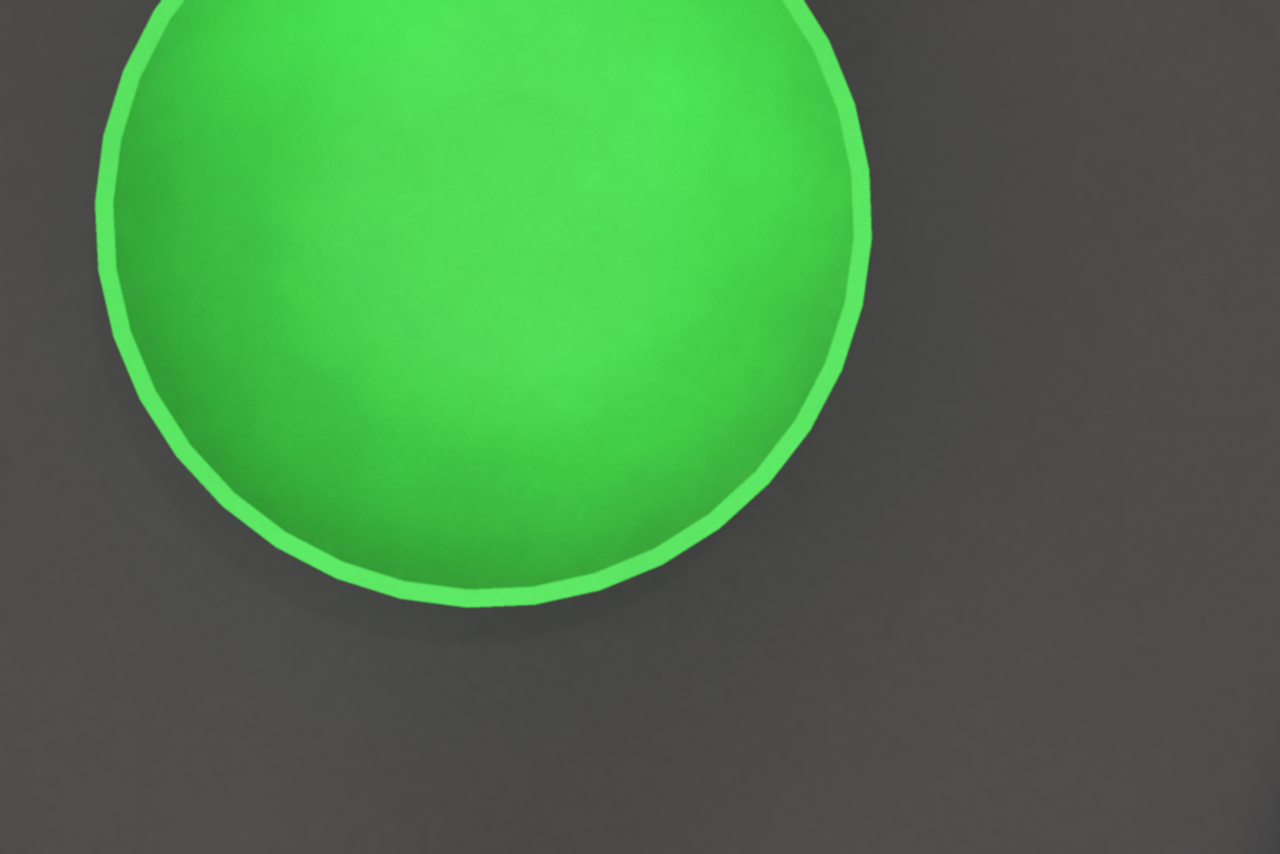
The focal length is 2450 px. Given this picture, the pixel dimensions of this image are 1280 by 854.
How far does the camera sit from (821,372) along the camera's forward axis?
0.416 m

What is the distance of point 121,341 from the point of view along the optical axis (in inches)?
16.37

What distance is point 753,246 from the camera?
0.445 meters

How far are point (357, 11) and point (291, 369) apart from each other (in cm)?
6.6

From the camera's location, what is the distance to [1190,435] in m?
0.463

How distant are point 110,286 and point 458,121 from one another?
0.077 meters

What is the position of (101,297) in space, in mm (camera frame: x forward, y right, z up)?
(462, -101, 24)

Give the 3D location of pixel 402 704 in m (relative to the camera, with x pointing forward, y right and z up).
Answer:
(0.465, -0.045, -0.053)

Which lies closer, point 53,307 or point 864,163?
point 864,163

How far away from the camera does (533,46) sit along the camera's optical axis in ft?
1.492

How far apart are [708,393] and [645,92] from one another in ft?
0.189

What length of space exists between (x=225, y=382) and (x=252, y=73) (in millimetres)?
56

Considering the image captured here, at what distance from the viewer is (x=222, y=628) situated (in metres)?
0.464

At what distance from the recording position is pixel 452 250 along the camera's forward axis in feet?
1.500

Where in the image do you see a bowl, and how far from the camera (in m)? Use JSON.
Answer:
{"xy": [483, 273], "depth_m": 0.457}

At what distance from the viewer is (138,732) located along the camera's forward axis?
0.465 metres

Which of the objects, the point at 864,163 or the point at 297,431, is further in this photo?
the point at 297,431
